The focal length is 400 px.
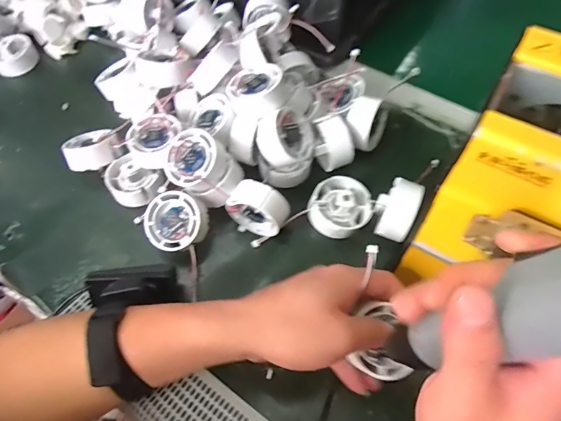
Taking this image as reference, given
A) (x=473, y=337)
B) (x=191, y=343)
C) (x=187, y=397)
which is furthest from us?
(x=187, y=397)

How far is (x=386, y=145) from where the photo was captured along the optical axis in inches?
17.48

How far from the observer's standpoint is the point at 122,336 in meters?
0.263

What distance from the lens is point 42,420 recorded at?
269mm

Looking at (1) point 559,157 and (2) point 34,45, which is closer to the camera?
(1) point 559,157

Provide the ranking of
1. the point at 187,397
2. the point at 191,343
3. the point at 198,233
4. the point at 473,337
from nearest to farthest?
the point at 473,337, the point at 191,343, the point at 187,397, the point at 198,233

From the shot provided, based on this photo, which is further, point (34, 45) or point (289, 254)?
point (34, 45)

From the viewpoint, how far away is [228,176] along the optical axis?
0.377 m

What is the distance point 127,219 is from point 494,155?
32.4 centimetres

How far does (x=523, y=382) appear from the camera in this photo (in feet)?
0.595

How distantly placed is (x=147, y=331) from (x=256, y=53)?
0.278 meters

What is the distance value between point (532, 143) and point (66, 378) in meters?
0.335

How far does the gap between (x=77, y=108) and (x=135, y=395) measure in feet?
1.340

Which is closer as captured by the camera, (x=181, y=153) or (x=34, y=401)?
(x=34, y=401)

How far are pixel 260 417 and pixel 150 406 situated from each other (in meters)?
0.083

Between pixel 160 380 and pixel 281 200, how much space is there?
0.578ft

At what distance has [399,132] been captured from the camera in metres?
0.452

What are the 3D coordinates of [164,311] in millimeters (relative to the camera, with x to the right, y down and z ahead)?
(-80, 69, 273)

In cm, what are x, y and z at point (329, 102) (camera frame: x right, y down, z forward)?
(5.6, -12.4, 46.7)

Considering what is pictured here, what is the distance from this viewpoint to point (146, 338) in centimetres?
26.1

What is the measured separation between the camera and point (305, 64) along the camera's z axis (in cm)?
45.8

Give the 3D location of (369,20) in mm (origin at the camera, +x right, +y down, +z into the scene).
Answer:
(117, -253, 542)

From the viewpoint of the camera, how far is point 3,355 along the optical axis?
0.905 feet
